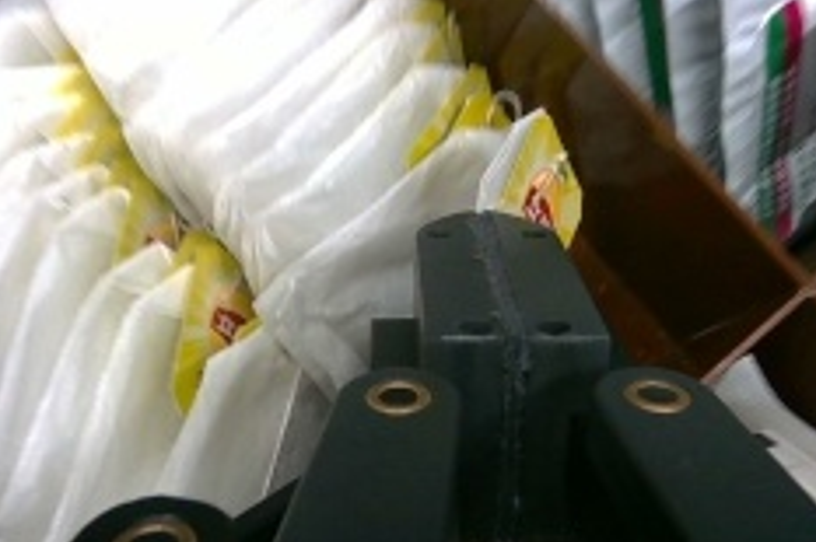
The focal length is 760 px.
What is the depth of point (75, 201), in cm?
12.6
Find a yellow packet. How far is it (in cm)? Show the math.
Location: (218, 312)
Edge pixels: (185, 321), (248, 323)
Apparent size = √((248 - 185)² + (323 - 321)²) = 63 px
Real size ≈ 1.1 cm
Distance from the camera = focal length · real size / apparent size = 760 · 1.1 / 63 = 13.3 cm
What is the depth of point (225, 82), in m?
0.128
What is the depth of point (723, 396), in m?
0.108
